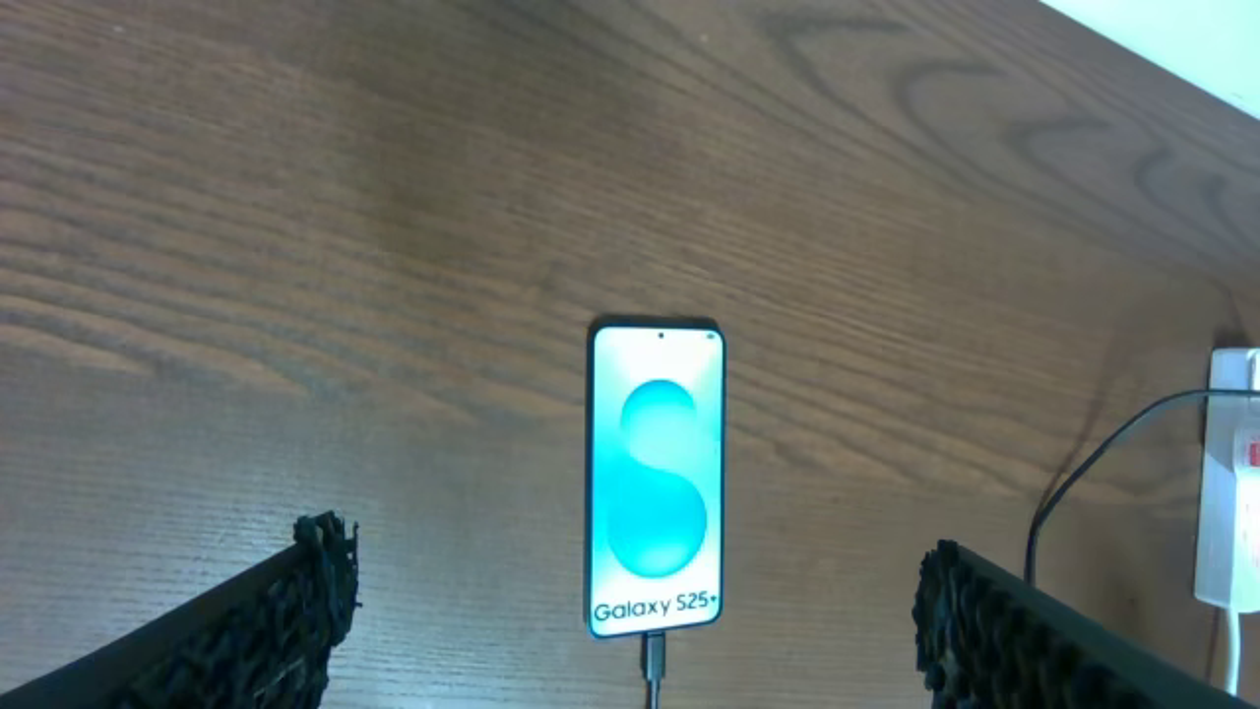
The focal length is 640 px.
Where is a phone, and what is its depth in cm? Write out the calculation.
Location: (654, 355)
Endpoints: (654, 629), (656, 318)
Size in pixels = √((656 − 654)² + (629 − 318)²) = 311 px
Actual size ≈ 16.1 cm
Distance from the camera = focal length × actual size ÷ size in pixels = 640 × 16.1 ÷ 311 = 33.1 cm
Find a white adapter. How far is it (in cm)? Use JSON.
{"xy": [1227, 560], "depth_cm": 49.3}
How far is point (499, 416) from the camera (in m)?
0.31
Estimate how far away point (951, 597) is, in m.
0.09
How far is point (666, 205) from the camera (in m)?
0.34
